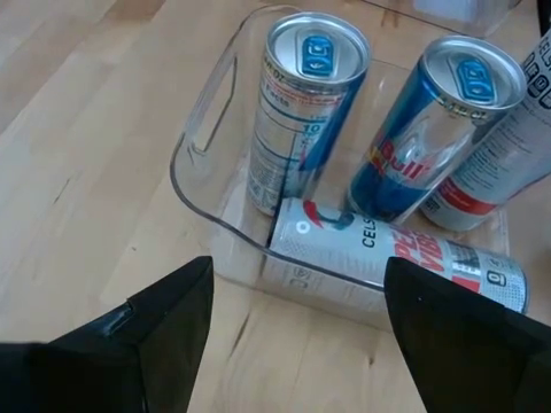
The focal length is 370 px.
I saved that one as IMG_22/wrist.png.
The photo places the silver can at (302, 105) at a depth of 18.9 cm.
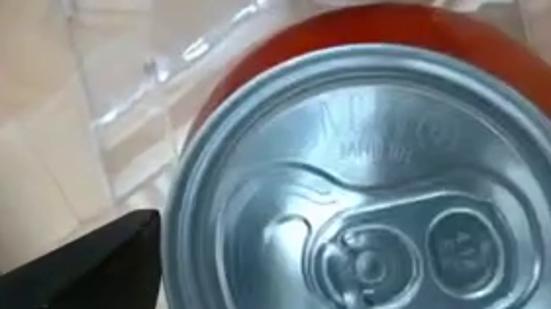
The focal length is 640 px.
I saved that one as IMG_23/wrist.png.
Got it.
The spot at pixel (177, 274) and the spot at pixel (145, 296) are 1.1 cm apart.
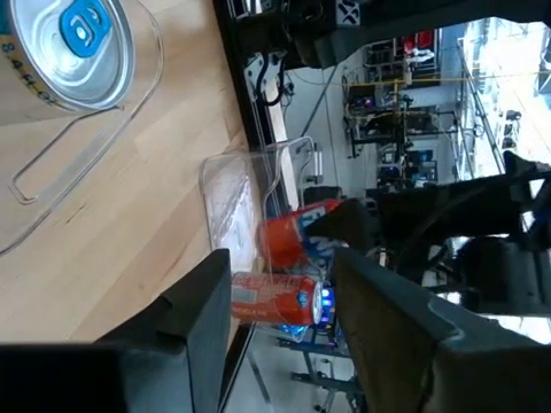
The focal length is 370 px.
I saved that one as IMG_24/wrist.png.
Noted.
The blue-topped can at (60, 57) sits 11.9 cm from the camera.
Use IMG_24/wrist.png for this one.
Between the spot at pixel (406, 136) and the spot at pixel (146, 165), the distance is 436.3 cm.
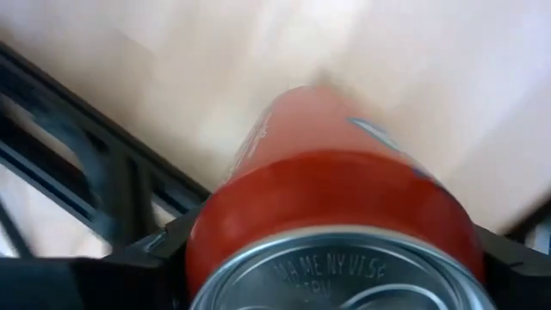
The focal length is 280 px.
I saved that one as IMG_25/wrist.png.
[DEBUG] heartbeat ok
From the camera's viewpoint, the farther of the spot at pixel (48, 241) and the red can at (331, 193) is the spot at pixel (48, 241).
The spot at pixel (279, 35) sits 16.2 cm from the camera.
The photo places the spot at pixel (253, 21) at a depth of 16.3 cm.
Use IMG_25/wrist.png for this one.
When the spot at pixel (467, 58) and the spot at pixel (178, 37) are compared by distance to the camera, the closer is the spot at pixel (467, 58).
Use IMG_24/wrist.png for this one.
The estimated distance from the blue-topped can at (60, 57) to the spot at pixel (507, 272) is 36.5 cm.
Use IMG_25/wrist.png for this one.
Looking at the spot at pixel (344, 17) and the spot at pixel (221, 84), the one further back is the spot at pixel (221, 84).
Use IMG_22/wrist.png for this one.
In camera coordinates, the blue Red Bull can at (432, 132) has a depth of 20.8 cm.
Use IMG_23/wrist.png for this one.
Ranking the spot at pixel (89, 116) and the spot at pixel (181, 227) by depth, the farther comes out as the spot at pixel (89, 116).
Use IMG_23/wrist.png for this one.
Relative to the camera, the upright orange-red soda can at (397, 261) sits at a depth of 8.4 cm.
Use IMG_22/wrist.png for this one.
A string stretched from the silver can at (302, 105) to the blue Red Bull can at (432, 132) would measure 7.6 cm.
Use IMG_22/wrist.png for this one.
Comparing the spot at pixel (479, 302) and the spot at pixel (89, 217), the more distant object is the spot at pixel (89, 217).
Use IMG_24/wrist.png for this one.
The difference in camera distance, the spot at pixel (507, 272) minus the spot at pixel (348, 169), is -410.4 cm.
